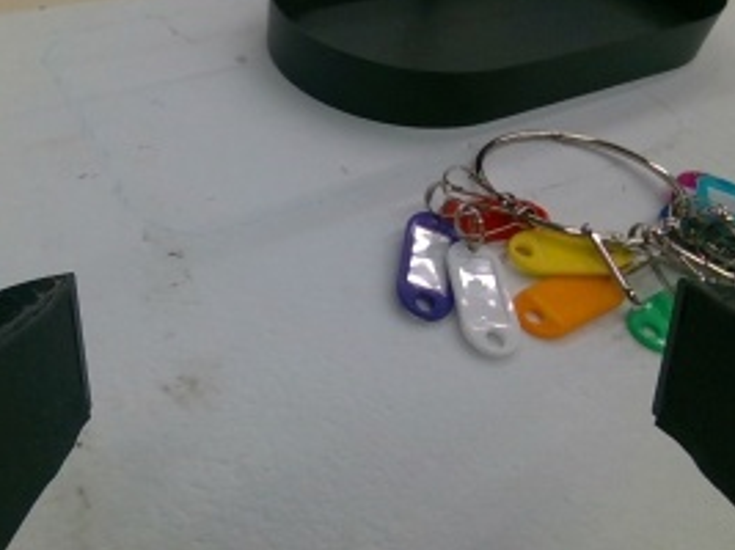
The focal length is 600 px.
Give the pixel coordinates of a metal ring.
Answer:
[551, 136]

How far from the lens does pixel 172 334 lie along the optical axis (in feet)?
0.623

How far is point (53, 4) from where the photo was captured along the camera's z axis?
0.325 metres

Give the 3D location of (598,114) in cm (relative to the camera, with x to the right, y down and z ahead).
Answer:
(11.9, -8.4, 32.1)

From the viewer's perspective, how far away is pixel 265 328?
7.77 inches

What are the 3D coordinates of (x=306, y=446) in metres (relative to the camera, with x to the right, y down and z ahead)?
(-0.018, 0.050, 0.172)

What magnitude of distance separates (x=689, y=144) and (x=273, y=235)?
0.222 metres

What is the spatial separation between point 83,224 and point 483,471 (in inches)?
6.44

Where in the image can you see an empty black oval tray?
[491, 20]

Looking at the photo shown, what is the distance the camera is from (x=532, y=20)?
386 millimetres

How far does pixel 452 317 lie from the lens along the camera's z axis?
213mm

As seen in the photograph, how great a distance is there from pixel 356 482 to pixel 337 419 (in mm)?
20

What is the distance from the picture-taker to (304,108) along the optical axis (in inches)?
11.29

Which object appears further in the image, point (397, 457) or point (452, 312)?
point (452, 312)

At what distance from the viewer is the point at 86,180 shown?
231mm

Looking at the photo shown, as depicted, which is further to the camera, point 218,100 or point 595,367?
point 218,100

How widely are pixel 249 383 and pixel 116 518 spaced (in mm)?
53

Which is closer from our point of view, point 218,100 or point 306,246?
point 306,246

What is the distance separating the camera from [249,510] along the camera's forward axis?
0.158m
